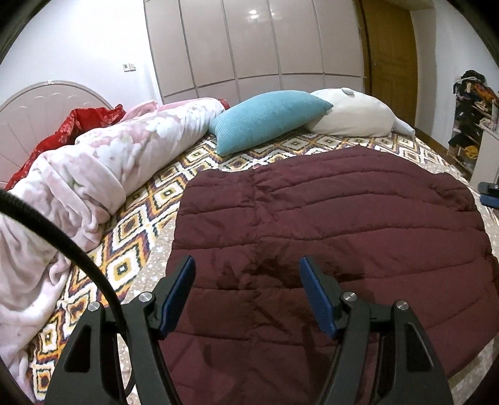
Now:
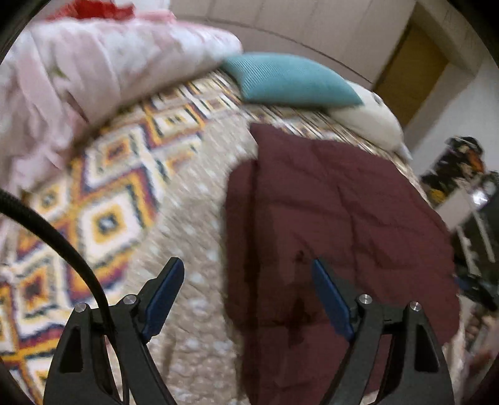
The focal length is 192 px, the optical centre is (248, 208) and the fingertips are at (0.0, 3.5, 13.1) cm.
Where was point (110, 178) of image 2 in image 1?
[125, 242]
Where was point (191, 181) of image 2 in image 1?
[170, 233]
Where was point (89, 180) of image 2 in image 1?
[112, 246]
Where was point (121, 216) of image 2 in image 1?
[129, 263]
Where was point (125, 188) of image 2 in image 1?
[133, 247]
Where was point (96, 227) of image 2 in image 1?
[116, 271]
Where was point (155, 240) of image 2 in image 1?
[144, 273]
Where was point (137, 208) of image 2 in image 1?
[138, 257]
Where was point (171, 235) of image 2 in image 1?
[153, 269]
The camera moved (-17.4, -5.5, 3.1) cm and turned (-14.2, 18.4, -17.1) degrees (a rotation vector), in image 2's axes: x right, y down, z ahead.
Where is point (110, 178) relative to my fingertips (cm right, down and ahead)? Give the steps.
Match in image 1: (125, 242)
Lens distortion: too large to triangulate
Depth ≈ 22.0 cm
Right of the camera ≈ -19.7 cm
Down from the camera ≈ -4.3 cm
Offset = (right, down, depth) - fingertips = (-19.7, -4.3, 22.0) - (0.0, 3.5, 13.1) = (-19.7, -7.8, 8.9) cm
Would closing now pinch that exact spot? no
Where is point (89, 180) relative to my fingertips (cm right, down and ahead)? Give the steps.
Match in image 1: (112, 246)
Lens distortion: too large to triangulate
Depth ≈ 20.5 cm
Right of the camera ≈ -23.1 cm
Down from the camera ≈ -4.0 cm
Offset = (right, down, depth) - fingertips = (-23.1, -4.0, 20.5) - (0.0, 3.5, 13.1) = (-23.1, -7.5, 7.4) cm
Would closing now pinch that exact spot? no
